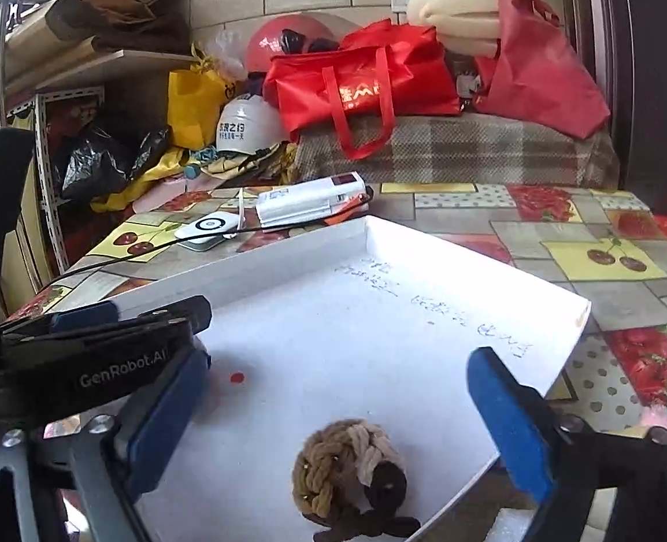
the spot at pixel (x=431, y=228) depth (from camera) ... 18 inches
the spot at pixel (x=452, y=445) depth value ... 7 inches
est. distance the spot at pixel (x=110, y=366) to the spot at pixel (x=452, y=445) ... 6 inches
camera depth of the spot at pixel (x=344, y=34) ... 30 inches
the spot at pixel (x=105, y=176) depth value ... 31 inches
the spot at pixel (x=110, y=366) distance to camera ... 4 inches
